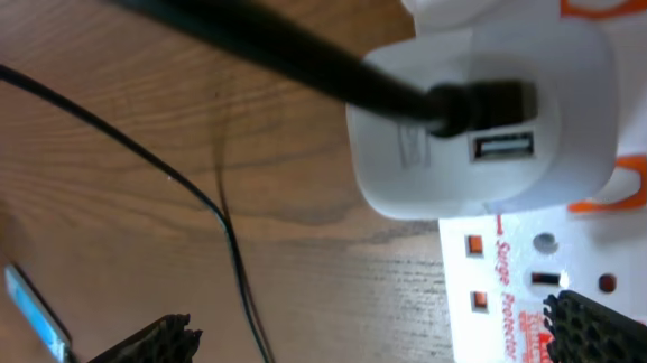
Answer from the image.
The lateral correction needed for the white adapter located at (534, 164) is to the right.
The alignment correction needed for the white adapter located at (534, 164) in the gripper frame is 4.0 centimeters right and 4.5 centimeters up.
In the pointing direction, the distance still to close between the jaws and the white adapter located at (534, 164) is 0.6 centimeters.
